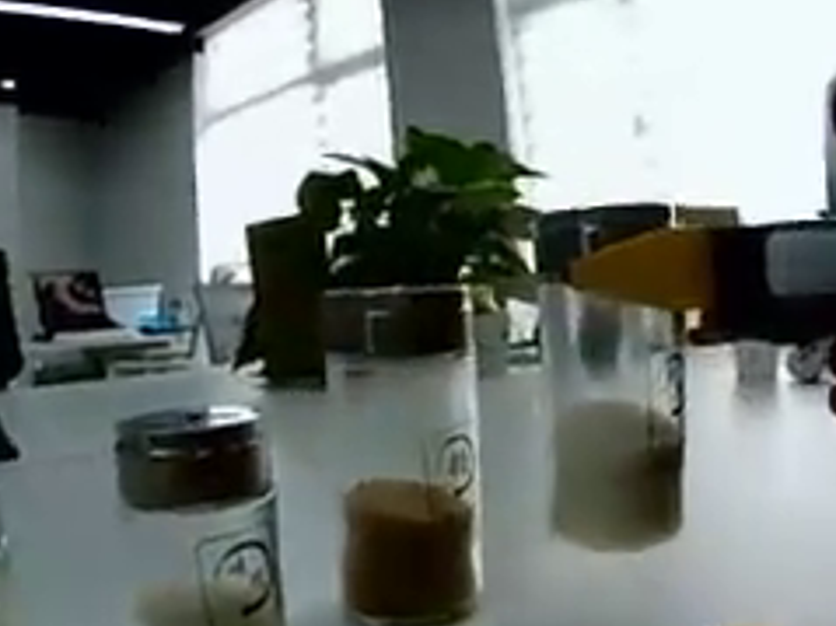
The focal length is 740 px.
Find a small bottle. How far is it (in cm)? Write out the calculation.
Location: (197, 487)
Endpoints: (136, 575), (279, 557)
Apparent size = sqrt((279 - 136)**2 + (575 - 557)**2) = 144 px
Physical size ~ 4.0 cm
Distance = focal length * physical size / apparent size = 740 * 4.0 / 144 = 20.6 cm
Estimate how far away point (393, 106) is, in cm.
318.3
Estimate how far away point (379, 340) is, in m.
0.25
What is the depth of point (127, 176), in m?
5.10
